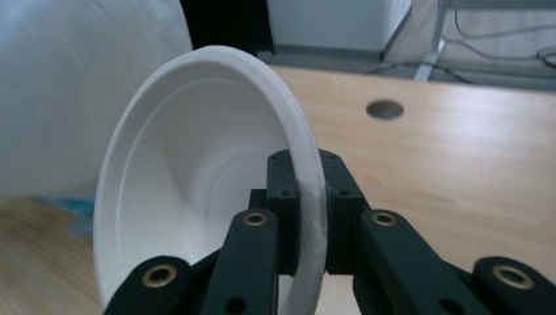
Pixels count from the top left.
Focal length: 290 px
<question>depth of the spot at x=462, y=57
(A) 164.8 cm
(B) 80.7 cm
(C) 115.3 cm
(D) 235.5 cm</question>
<answer>(A) 164.8 cm</answer>
<question>Which is the closer of the two, the spot at x=202, y=103 or the spot at x=266, y=28?
(A) the spot at x=202, y=103
(B) the spot at x=266, y=28</question>
<answer>(A) the spot at x=202, y=103</answer>
<question>Can you estimate how far the spot at x=164, y=168 is from the spot at x=202, y=103?
(A) 3.2 cm
(B) 5.2 cm</question>
<answer>(B) 5.2 cm</answer>
<question>How far is the spot at x=253, y=129 from where the picture was taken?
(A) 17.7 cm
(B) 7.7 cm
(C) 11.7 cm
(D) 5.1 cm</question>
<answer>(A) 17.7 cm</answer>
<question>What's the distance to the spot at x=55, y=269 from the camera position?
(A) 62.9 cm
(B) 42.7 cm
(C) 29.0 cm</question>
<answer>(C) 29.0 cm</answer>
